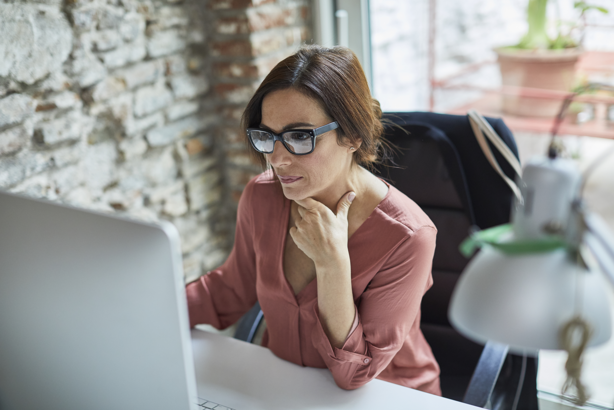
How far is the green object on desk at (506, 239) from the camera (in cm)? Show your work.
Edge pixels: (459, 248), (564, 241)
True size ≈ 10.9 cm
Size in the image = sqrt((564 - 459)^2 + (248 - 241)^2) = 105 px
Focal length ≈ 490 px
Depth = focal length * true size / size in the image = 490 * 10.9 / 105 = 50.9 cm
